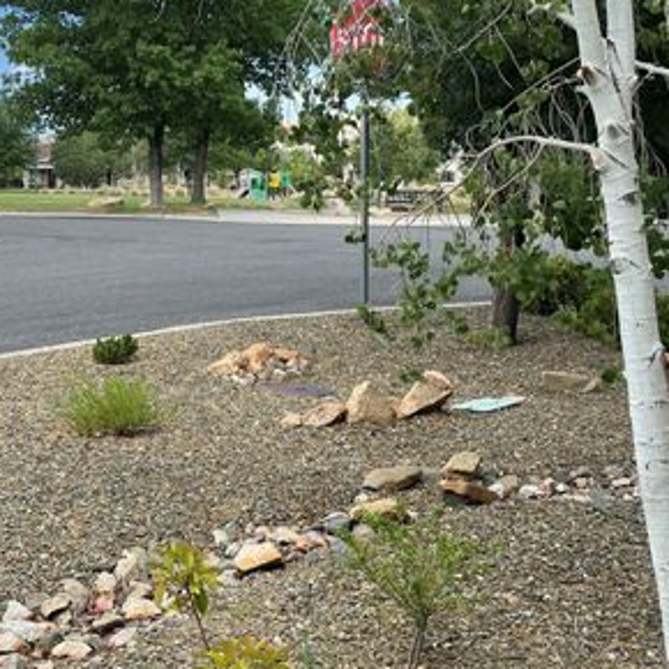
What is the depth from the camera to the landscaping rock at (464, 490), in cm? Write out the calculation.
Edges: (438, 482), (498, 498)
Actual size across the view ≈ 29.0 cm
Size in the image = sqrt((498 - 438)^2 + (498 - 482)^2) = 62 px
Focal length ≈ 1030 px
Depth = focal length * actual size / size in the image = 1030 * 29.0 / 62 = 481.8 cm
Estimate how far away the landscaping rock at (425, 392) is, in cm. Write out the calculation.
Edges: (400, 420), (445, 375)
Actual size across the view ≈ 39.9 cm
Size in the image = sqrt((445 - 400)^2 + (420 - 375)^2) = 64 px
Depth = focal length * actual size / size in the image = 1030 * 39.9 / 64 = 642.1 cm
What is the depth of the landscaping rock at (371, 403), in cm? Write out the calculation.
Edges: (346, 403), (397, 403)
Actual size across the view ≈ 31.6 cm
Size in the image = 397 - 346 = 51 px
Depth = focal length * actual size / size in the image = 1030 * 31.6 / 51 = 638.2 cm
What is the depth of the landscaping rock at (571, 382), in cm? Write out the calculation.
Edges: (541, 379), (601, 384)
Actual size across the view ≈ 41.4 cm
Size in the image = sqrt((601 - 541)^2 + (384 - 379)^2) = 60 px
Depth = focal length * actual size / size in the image = 1030 * 41.4 / 60 = 710.7 cm
